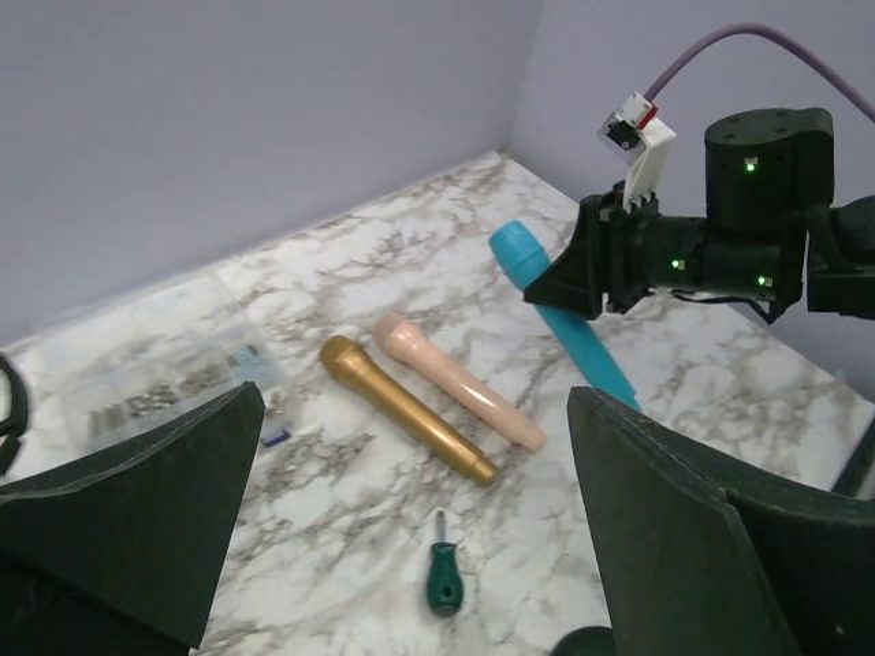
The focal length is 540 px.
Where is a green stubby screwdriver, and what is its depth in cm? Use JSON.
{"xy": [445, 591], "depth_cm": 45.5}
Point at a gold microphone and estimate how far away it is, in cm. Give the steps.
Location: (345, 358)
Opposite edges: (325, 342), (486, 484)
Size in the image = √((486 - 325)² + (484 - 342)²) = 215 px
Real size ≈ 23.1 cm
Depth = focal length × real size / size in the image = 540 × 23.1 / 215 = 58.0 cm
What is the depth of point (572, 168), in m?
0.945
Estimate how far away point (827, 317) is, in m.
0.738
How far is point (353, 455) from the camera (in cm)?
55.7
